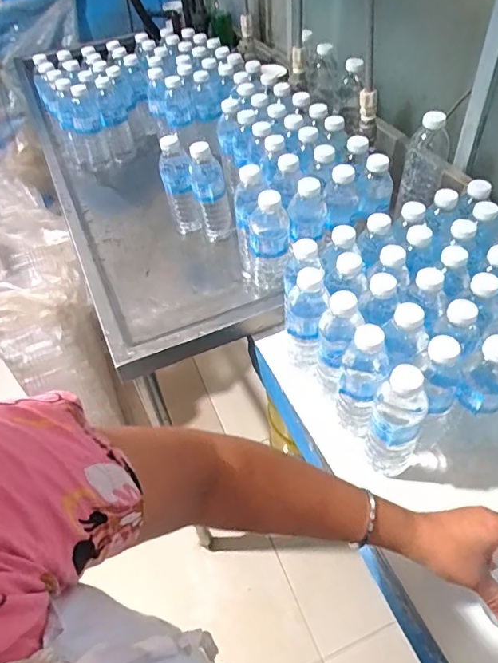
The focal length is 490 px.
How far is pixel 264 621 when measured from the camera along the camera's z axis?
1247 mm

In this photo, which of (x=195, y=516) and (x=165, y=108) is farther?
(x=165, y=108)

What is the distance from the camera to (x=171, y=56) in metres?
1.195

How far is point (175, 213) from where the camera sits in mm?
898

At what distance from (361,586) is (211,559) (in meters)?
0.400

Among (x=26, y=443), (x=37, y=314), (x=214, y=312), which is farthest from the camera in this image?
(x=37, y=314)

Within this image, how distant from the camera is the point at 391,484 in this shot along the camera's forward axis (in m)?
0.589

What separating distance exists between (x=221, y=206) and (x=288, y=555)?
3.263ft

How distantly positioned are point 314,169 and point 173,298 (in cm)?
30.7

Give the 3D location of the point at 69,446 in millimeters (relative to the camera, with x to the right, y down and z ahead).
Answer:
(-95, 61, 256)

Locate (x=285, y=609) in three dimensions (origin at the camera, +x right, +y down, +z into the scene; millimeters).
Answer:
(94, 722, 1266)

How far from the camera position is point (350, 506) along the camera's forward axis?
1.429 feet

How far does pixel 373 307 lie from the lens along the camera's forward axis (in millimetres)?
616

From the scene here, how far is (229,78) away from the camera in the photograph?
1.031 meters

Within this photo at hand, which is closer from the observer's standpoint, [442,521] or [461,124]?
[442,521]

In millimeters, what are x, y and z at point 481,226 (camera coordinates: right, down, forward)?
(331, -149, 693)

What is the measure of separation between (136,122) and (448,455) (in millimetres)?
974

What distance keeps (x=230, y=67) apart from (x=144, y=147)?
281 millimetres

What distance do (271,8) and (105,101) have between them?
621 millimetres

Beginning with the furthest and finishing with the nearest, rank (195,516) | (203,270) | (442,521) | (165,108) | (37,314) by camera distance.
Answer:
(37,314) → (165,108) → (203,270) → (442,521) → (195,516)

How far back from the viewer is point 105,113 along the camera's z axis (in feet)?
3.584

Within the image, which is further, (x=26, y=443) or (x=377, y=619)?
(x=377, y=619)

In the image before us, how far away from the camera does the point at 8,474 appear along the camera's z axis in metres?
0.210
